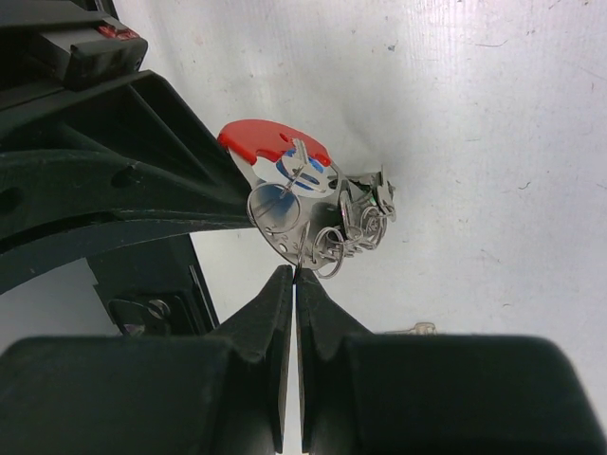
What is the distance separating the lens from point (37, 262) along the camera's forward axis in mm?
107

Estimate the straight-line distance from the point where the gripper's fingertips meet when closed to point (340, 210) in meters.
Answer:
0.050

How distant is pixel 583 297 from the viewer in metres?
0.334

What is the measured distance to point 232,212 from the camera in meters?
0.152

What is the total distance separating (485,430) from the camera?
0.029 meters

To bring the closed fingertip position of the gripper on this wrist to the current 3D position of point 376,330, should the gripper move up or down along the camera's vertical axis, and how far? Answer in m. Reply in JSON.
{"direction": "down", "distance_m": 0.094}

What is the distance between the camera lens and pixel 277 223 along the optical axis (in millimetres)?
163

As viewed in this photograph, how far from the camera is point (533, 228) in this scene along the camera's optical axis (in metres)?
0.316

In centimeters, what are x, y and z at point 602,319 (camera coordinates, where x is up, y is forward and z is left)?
(-8.6, 34.0, -27.8)

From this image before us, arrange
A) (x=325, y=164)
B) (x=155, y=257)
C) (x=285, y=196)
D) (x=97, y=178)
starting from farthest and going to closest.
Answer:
(x=155, y=257) → (x=325, y=164) → (x=285, y=196) → (x=97, y=178)

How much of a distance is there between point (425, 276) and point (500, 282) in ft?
0.221

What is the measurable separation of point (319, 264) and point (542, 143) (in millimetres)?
230

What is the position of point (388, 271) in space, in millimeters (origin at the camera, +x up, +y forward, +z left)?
(-45, 368, -85)

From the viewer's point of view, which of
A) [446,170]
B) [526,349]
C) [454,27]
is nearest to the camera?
[526,349]

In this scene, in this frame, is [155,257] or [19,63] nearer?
[19,63]

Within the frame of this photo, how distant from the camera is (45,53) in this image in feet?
0.344

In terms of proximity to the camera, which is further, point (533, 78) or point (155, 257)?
point (155, 257)

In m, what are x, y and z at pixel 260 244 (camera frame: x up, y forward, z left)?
(-0.018, 0.386, 0.042)

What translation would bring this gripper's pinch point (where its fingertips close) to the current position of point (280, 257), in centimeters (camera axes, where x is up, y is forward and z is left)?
(-1.4, 24.0, 1.9)

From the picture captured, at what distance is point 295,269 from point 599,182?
0.281 m

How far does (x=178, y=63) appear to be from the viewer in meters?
0.318

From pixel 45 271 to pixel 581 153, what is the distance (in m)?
0.344

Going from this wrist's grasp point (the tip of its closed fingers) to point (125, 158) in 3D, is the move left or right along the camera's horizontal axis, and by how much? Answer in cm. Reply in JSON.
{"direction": "left", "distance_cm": 4.8}

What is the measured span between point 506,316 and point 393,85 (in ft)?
0.808

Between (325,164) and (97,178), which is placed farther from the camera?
(325,164)

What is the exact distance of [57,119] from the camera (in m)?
0.101

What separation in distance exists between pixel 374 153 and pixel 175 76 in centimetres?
18.5
